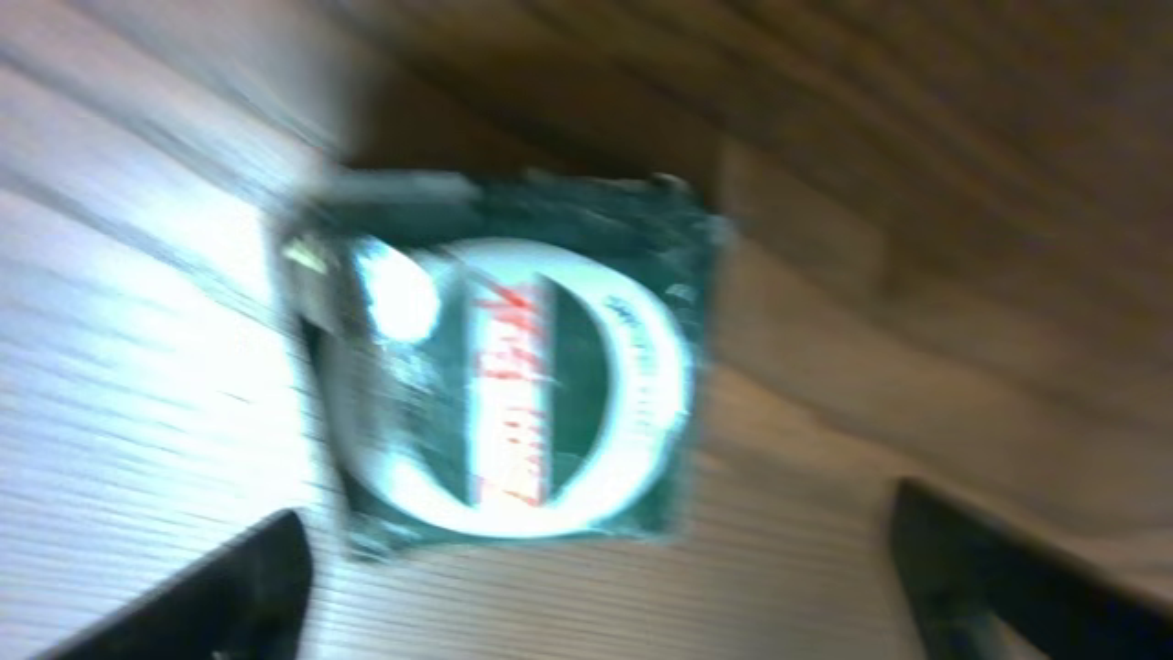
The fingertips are 3.7 centimeters off the table.
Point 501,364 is 2.5 centimeters above the table.
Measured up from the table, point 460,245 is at 2.4 centimeters.
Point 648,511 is 2.8 centimeters above the table.
